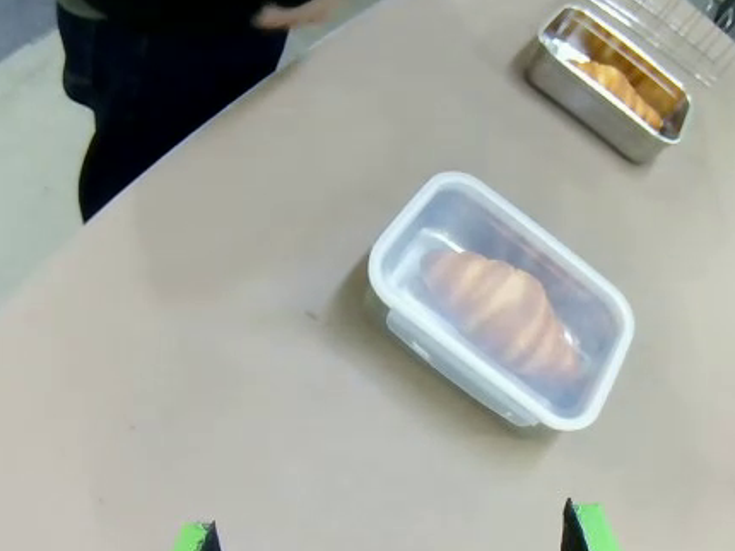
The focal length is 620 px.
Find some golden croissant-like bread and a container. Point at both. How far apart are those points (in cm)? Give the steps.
Golden croissant-like bread: at (494, 302), depth ≈ 43.8 cm
Container: at (534, 344), depth ≈ 44.2 cm
Difference in the image plane ≈ 4.3 cm
Depth difference = 44.2 − 43.8 = 0.4 cm
Distance = √(difference in the image plane² + depth difference²) = √(4.3² + 0.4²) = 4.3 cm
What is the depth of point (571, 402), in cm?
42.2
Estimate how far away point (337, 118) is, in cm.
51.0
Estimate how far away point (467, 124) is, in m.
0.552
